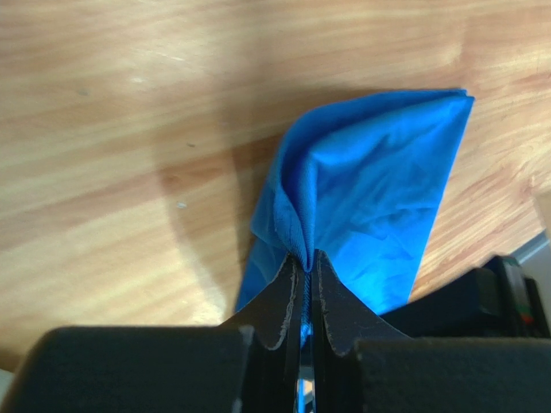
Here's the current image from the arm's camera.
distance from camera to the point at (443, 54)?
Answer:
0.230 m
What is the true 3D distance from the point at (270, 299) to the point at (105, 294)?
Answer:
0.129 m
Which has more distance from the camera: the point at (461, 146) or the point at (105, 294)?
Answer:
the point at (461, 146)
